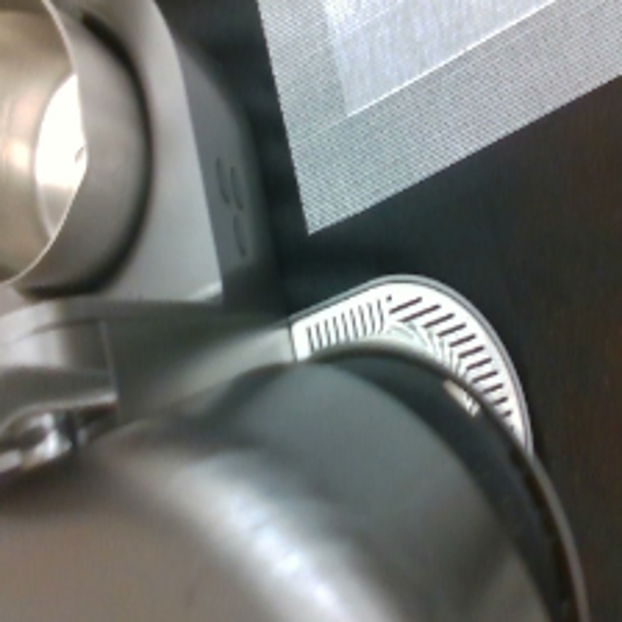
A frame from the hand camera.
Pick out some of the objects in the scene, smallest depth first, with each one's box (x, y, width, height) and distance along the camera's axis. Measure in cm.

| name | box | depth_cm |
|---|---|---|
| metal cup | [0, 0, 147, 289] | 38.0 |
| gray woven placemat | [258, 0, 364, 233] | 44.0 |

